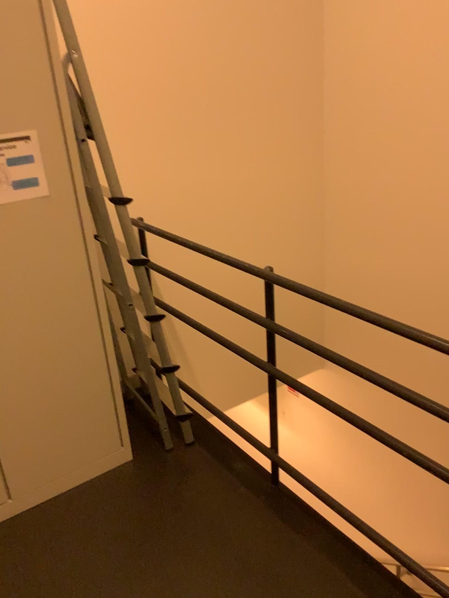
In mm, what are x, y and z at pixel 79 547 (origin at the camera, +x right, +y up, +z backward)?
(-505, -866, -2028)

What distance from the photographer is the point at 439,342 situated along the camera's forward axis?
1.39 m

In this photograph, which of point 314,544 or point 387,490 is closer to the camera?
point 314,544

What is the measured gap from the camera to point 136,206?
2.73 m

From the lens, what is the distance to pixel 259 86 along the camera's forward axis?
2.92 meters

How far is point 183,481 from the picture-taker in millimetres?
2305

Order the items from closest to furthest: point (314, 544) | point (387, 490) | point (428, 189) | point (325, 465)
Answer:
point (314, 544) → point (428, 189) → point (387, 490) → point (325, 465)

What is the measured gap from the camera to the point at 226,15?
2.70 metres

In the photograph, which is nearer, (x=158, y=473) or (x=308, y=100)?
(x=158, y=473)

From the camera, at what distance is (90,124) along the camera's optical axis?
1970 mm

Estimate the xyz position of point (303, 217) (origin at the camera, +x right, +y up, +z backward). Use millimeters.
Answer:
(459, 476, -3372)

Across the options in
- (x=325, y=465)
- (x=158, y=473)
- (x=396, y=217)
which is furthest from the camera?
(x=325, y=465)

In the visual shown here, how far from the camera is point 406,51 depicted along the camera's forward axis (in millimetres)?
2635

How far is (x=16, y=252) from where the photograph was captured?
6.36ft

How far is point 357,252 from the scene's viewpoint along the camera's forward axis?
3.25 m

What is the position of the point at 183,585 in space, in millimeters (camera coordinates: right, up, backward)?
(-131, -908, -1844)

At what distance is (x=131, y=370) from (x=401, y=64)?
1.86m

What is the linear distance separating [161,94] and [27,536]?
1912 millimetres

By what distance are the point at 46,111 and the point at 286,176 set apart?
162 cm

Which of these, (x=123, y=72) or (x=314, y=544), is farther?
(x=123, y=72)

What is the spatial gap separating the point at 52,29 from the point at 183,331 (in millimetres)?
1679

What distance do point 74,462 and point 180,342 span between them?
39.7 inches

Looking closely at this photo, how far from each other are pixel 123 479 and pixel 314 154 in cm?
202
